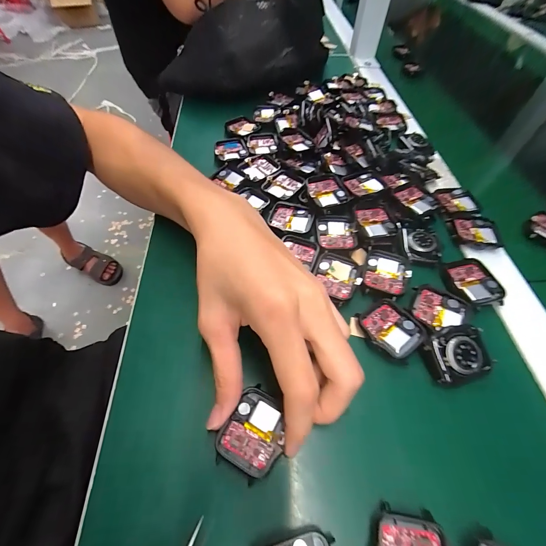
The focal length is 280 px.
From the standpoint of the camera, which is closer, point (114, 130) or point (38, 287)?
point (114, 130)

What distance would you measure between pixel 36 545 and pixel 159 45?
102.3cm

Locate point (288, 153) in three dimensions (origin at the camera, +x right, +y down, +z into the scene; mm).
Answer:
(18, -141, 334)

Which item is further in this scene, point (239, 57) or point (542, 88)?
point (542, 88)

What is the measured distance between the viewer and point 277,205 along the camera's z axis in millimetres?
289

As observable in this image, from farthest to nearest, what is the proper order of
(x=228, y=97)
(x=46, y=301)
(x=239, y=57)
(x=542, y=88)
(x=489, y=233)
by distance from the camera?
(x=46, y=301)
(x=542, y=88)
(x=228, y=97)
(x=239, y=57)
(x=489, y=233)

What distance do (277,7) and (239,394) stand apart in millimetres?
582

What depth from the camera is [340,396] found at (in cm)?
16.0

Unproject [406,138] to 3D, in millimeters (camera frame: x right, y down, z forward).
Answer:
(170, -171, 360)

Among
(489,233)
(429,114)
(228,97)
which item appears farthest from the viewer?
(429,114)

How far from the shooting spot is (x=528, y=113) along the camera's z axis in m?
0.649

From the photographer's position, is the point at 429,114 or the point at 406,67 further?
the point at 429,114

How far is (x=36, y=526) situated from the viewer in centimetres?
27.7

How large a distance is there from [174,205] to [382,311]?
18.7cm

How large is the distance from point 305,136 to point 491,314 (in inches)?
10.54

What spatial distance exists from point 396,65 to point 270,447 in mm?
661

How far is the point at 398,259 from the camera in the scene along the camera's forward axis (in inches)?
9.87

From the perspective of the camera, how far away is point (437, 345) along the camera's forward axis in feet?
0.646

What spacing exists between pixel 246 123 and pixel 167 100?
0.841ft

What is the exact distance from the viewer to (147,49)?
0.821 meters

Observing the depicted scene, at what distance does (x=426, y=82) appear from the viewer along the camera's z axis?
50.7cm

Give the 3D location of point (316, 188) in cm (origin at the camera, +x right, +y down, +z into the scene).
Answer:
(4.4, -8.6, 28.7)

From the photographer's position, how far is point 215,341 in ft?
0.586
